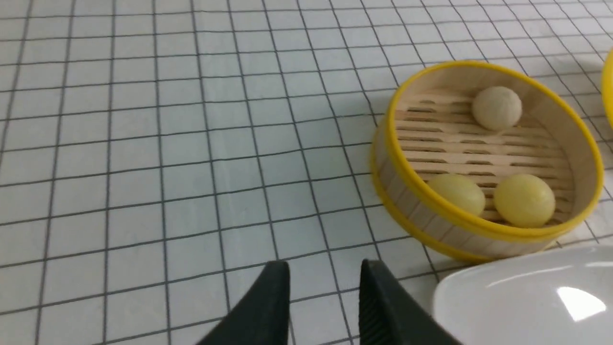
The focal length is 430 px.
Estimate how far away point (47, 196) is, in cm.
40.1
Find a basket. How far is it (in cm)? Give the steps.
Position in the image: (459, 232)
Edges: (386, 113), (586, 217)
Apparent size = √((586 - 386)² + (217 - 113)²) = 225 px
Real size ≈ 20.7 cm
Distance from the camera = focal length · real size / apparent size = 430 · 20.7 / 225 = 39.6 cm
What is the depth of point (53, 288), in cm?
35.6
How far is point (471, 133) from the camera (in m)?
0.49
